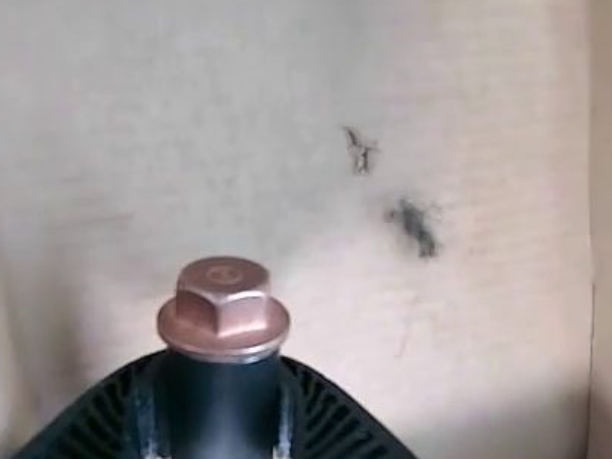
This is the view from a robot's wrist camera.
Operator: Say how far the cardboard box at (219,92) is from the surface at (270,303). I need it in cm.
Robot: ~5.2 centimetres
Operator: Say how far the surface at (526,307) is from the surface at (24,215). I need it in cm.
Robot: ~12.6 centimetres
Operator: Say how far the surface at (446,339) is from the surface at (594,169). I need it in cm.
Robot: ~5.9 centimetres
